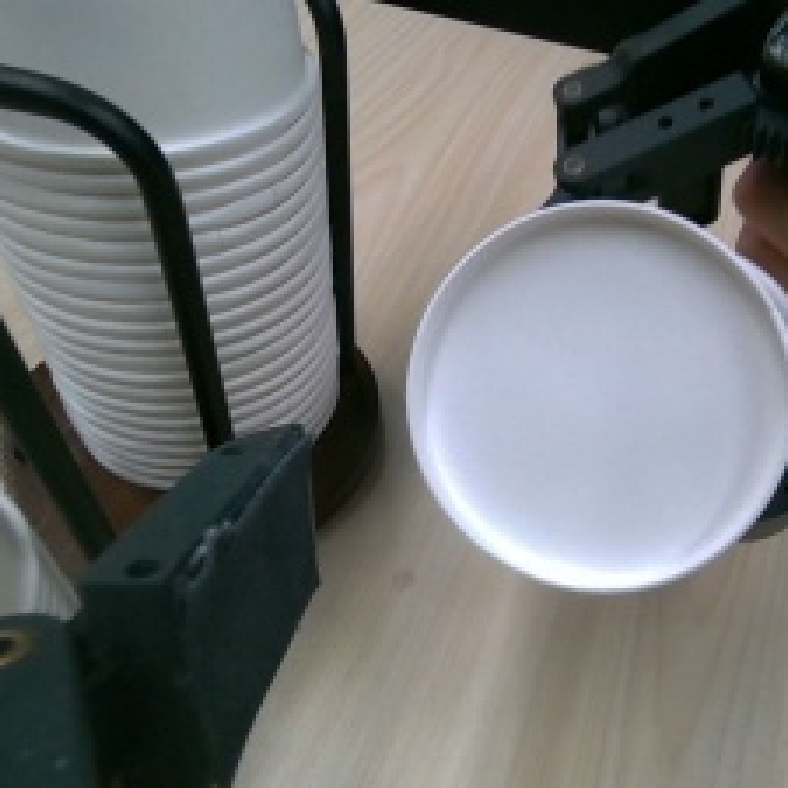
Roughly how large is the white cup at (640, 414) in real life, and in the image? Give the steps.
Actual span ≈ 5.3 cm
Edge pixels: (429, 309), (777, 483)
Span in pixels = sqrt((777 - 429)^2 + (483 - 309)^2) = 389 px
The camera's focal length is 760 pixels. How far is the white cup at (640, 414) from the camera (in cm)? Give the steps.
Depth = focal length * actual span / span in pixels = 760 * 5.3 / 389 = 10.4 cm
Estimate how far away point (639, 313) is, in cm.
10.3
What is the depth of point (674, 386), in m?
0.103
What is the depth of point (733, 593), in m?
0.215
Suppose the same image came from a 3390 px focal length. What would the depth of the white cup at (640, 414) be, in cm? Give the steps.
Depth = focal length * actual span / span in pixels = 3390 * 5.3 / 389 = 46.2 cm
